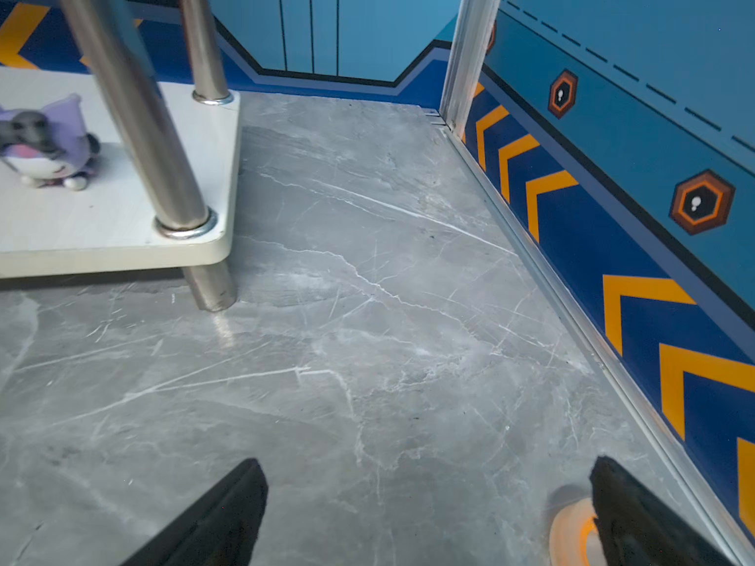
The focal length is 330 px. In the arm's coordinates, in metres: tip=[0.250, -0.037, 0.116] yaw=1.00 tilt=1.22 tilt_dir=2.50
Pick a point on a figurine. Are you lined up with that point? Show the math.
Figurine: pixel (42, 142)
Going straight down, the gripper lands at: (389, 541)
Offset right in the image ≈ -0.194 m
Offset up in the image ≈ 0.132 m
Image right, in the arm's axes = (cos(yaw), sin(yaw)) = (cos(1.00), sin(1.00)) = (0.540, 0.841)
Image up, in the arm's axes = (-sin(yaw), cos(yaw)) = (-0.841, 0.540)
Move = offset right × image right + offset up × image up = -0.194 × (0.540, 0.841) + 0.132 × (-0.841, 0.540) = (-0.216, -0.092) m
Target = tip + move = (0.250, -0.037) + (-0.216, -0.092) = (0.034, -0.129) m
Length of the move = √((-0.216)² + (-0.092)²) = 0.235 m
Lined up (within 0.02 m)? 0.235 ≥ 0.02, so no
